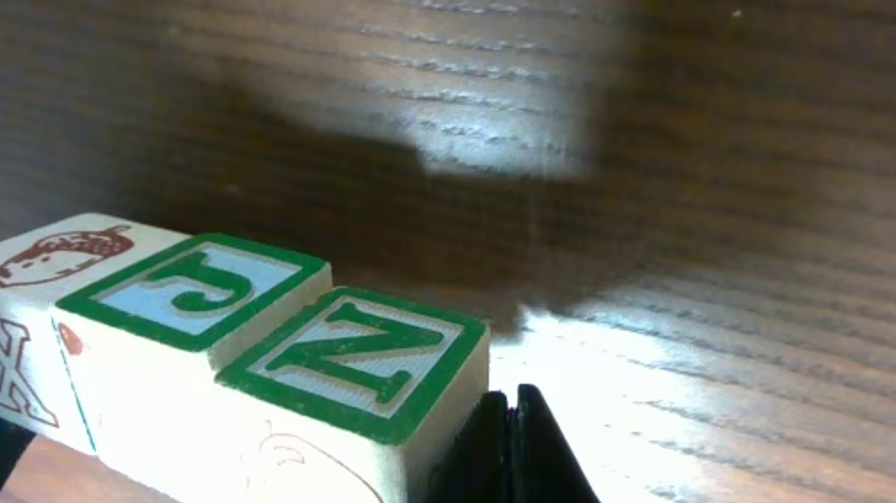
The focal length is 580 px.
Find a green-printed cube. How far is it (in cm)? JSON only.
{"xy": [164, 320], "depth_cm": 8.3}
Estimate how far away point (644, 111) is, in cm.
9.2
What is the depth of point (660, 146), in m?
0.094
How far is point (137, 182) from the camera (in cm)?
12.1
